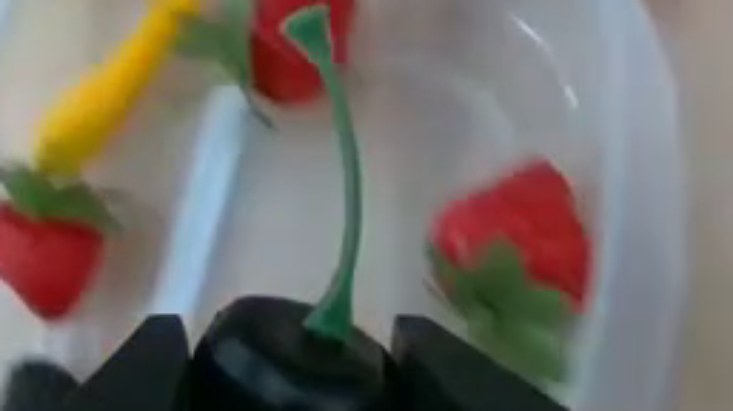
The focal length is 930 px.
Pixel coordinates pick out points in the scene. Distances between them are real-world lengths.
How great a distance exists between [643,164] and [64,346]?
15.6 cm

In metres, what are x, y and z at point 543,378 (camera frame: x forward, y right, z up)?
(0.200, 0.035, -0.035)

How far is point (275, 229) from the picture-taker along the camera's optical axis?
9.16 inches

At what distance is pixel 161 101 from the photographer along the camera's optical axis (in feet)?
0.801

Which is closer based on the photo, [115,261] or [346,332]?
[346,332]

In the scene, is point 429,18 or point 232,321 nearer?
point 232,321

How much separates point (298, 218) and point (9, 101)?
109mm

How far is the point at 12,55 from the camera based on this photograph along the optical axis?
27.5 cm

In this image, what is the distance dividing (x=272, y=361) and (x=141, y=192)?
0.515 feet

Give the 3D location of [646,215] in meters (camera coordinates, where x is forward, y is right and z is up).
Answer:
(0.201, 0.055, -0.002)

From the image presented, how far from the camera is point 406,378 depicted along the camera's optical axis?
9.7cm

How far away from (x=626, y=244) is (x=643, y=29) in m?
0.046

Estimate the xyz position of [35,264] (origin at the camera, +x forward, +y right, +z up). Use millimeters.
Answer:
(223, -84, -15)

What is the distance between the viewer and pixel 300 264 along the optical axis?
0.749 feet

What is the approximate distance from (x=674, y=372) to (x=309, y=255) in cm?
8.3

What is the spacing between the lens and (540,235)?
0.199 meters

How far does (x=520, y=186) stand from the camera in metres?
0.204

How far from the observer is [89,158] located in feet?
0.789

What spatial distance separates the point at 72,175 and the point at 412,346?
161 mm

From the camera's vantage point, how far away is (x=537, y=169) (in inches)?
8.03
